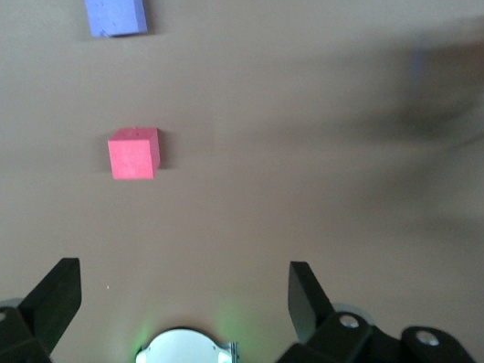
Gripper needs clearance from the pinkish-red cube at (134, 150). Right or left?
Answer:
right
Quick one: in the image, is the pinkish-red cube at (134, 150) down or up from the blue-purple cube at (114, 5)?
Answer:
down
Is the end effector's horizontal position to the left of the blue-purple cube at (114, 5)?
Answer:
nope
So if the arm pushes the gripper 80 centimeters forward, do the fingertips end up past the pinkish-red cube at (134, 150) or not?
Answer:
yep
